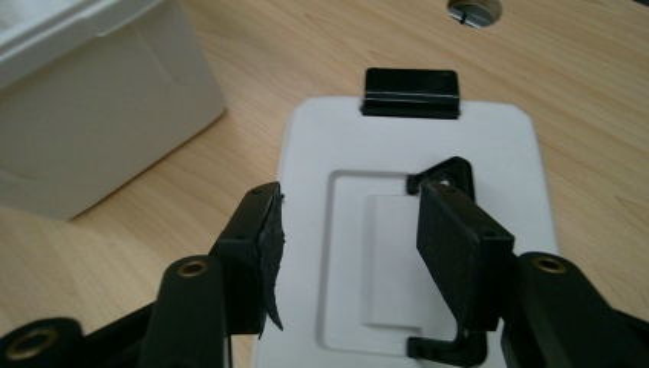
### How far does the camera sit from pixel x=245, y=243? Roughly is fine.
The depth is 0.07 metres.

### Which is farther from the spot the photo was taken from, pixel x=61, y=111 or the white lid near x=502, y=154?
That would be the white lid near x=502, y=154.

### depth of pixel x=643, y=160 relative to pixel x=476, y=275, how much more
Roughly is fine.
Roughly 0.17 metres.

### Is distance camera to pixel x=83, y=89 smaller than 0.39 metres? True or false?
true

